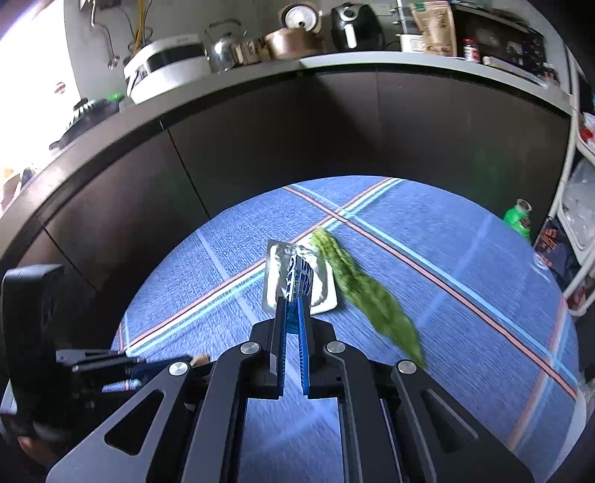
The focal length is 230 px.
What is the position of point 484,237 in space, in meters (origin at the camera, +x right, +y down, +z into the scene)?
(0.240, -0.015, 0.209)

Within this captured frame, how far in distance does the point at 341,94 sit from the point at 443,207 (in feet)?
2.614

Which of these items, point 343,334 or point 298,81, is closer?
point 343,334

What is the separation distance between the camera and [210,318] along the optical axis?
22.3cm

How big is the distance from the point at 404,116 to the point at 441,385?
3.079 feet

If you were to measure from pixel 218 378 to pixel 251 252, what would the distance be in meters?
0.223

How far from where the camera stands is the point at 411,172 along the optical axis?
0.880 metres

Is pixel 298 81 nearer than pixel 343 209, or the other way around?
pixel 343 209

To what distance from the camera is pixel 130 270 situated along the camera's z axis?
415 millimetres

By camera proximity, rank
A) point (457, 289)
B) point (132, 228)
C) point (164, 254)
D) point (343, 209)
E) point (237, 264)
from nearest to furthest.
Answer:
1. point (457, 289)
2. point (237, 264)
3. point (343, 209)
4. point (132, 228)
5. point (164, 254)

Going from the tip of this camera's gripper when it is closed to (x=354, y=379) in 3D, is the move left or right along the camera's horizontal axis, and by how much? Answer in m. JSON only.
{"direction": "right", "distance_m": 0.019}

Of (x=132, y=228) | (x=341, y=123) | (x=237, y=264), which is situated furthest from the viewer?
(x=341, y=123)

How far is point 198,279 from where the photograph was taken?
26.7 centimetres

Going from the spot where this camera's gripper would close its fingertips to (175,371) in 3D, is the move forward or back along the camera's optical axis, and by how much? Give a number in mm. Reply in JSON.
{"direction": "back", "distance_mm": 66}

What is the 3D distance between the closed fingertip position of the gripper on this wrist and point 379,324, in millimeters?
93

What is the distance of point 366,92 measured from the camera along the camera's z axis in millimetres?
731

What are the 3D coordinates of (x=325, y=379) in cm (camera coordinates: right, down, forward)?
(1.2, 4.5, 6.9)

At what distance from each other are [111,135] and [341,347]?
1.655 ft

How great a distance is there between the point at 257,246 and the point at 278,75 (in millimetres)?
756

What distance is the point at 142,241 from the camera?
0.432 metres

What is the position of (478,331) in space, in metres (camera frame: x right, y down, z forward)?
(0.168, 0.073, 0.144)

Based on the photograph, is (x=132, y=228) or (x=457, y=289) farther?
(x=132, y=228)

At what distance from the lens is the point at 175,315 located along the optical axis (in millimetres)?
234

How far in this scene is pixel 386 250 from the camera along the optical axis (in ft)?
0.778

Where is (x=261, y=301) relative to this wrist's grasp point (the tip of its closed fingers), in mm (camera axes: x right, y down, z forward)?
(-31, 16, 96)

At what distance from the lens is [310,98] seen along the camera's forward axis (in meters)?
0.859

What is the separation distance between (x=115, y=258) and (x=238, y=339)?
0.372 m
